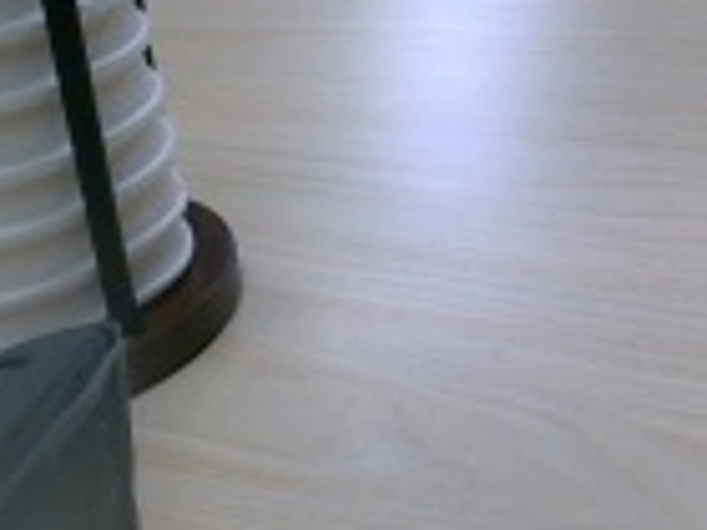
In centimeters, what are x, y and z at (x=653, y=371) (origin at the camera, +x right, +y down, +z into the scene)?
(6.5, 2.3, 23.1)

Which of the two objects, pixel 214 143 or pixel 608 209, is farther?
pixel 214 143

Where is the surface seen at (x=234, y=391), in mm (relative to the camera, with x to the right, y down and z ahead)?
(-25, 28, 244)

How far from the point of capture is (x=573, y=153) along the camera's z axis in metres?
0.339

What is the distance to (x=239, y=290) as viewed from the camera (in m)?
0.278

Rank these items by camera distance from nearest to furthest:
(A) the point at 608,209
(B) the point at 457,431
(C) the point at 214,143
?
(B) the point at 457,431 → (A) the point at 608,209 → (C) the point at 214,143

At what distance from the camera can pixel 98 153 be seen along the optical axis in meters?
0.227

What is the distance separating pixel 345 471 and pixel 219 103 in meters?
0.234

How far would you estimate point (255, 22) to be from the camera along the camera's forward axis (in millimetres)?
516

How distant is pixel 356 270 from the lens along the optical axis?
0.944 feet

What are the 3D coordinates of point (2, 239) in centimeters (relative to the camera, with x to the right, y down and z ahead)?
(-7.0, -0.5, 22.9)

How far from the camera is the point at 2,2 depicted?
214mm

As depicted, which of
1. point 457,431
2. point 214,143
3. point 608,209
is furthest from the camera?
point 214,143

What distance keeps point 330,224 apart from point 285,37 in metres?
0.196

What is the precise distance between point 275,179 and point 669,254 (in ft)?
0.426

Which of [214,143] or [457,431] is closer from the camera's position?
[457,431]

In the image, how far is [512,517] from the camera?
196 millimetres

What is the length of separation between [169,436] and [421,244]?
9.6cm

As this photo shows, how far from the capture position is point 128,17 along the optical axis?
24.1cm

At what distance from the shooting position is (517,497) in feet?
0.657

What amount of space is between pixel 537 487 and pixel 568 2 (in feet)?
1.113

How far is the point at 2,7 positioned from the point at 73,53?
0.58 inches
